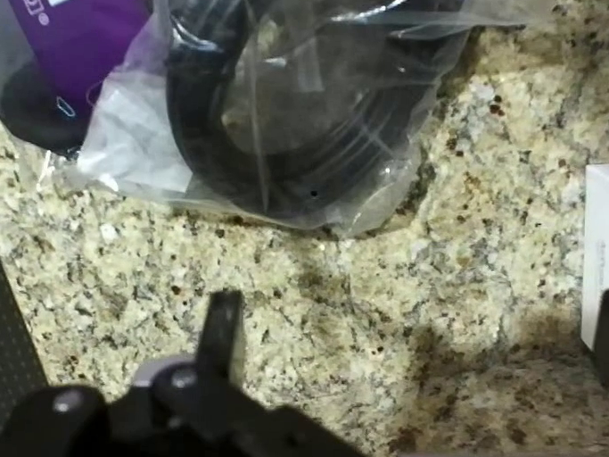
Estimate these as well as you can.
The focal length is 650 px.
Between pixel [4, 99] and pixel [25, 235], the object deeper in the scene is pixel [25, 235].
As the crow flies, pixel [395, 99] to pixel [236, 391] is 21.3 cm.
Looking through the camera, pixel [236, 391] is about 11.0 cm away.
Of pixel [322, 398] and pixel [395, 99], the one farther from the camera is pixel [322, 398].
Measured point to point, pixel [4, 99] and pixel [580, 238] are 29.5 cm apart.
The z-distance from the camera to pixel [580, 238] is 35.3 cm.
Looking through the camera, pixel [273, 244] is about 35.1 cm away.
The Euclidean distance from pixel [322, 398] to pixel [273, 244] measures 9.9 cm.
